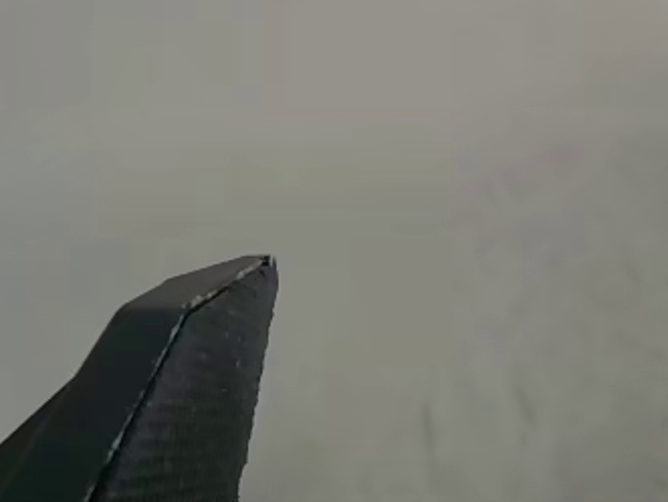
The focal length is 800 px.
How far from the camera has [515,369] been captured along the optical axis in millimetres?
171

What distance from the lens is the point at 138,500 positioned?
0.220 feet

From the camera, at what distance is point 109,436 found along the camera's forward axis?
6.6cm

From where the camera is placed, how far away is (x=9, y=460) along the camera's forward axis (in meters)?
0.07

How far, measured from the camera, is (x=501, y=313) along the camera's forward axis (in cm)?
18.4

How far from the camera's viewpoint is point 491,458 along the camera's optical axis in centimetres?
15.7

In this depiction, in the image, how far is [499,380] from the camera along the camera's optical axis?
0.17 meters

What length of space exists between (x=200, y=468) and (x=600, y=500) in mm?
93

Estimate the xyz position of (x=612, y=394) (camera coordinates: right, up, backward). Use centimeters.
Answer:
(5.8, -3.0, -16.0)

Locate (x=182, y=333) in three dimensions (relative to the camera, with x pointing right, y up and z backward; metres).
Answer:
(-0.014, -0.008, -0.077)

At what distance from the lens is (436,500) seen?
152 mm

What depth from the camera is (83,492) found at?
6.2cm

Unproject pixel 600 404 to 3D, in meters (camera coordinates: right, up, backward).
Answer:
(0.055, -0.032, -0.159)
